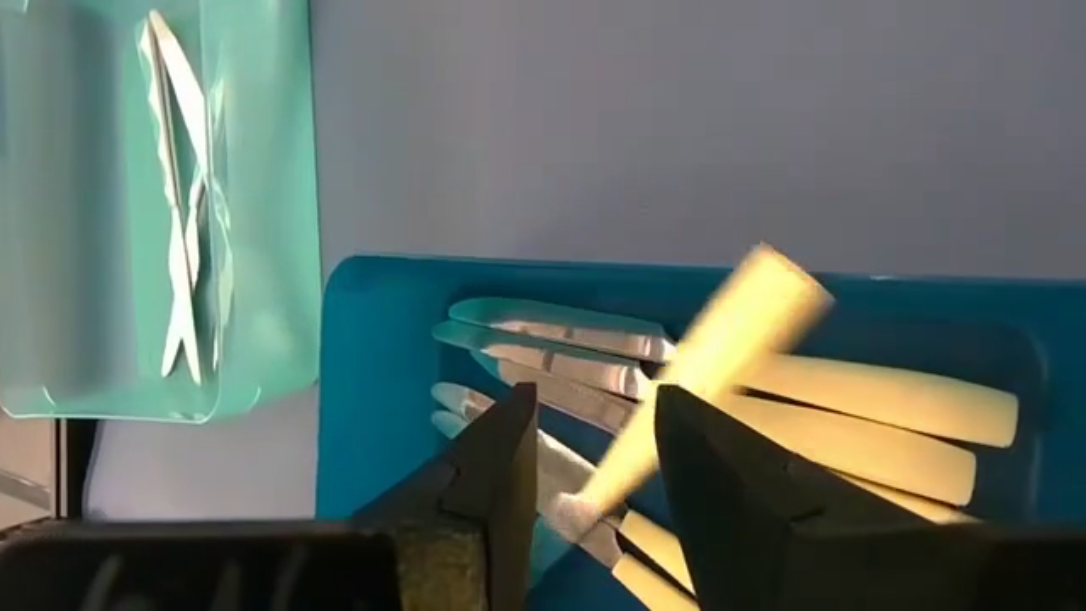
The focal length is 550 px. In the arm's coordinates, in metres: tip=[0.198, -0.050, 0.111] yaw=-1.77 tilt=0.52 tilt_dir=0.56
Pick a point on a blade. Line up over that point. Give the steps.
Blade: at (613, 333)
Where the gripper would land: (684, 363)
Offset right in the picture ≈ -0.026 m
Offset up in the picture ≈ 0.012 m
Picture right, in the arm's axes = (cos(yaw), sin(yaw)) = (cos(-1.77), sin(-1.77)) = (-0.198, -0.980)
Picture up, in the arm's axes = (-sin(yaw), cos(yaw)) = (0.980, -0.198)
Move = offset right × picture right + offset up × picture up = -0.026 × (-0.198, -0.980) + 0.012 × (0.980, -0.198) = (0.017, 0.023) m
Target = tip + move = (0.198, -0.050) + (0.017, 0.023) = (0.215, -0.027) m
Distance to move = √(0.017² + 0.023²) = 0.029 m
Already lined up (within 0.02 m)? 0.029 ≥ 0.02, so no
